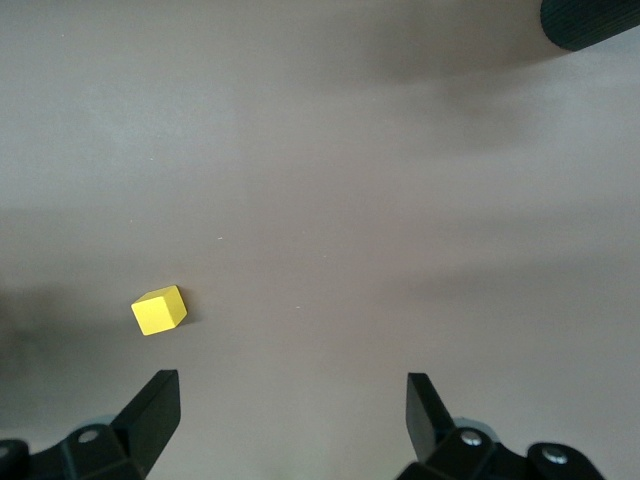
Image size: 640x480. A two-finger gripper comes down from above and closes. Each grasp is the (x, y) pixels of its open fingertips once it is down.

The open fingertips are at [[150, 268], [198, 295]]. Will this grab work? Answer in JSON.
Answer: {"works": false, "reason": "slips"}

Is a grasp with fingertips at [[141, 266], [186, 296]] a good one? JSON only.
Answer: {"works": false, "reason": "slips"}

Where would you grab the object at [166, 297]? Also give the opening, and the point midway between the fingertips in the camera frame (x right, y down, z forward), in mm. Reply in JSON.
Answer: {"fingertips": [[139, 293], [186, 321]], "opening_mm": 77, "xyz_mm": [-230, 95, 555]}

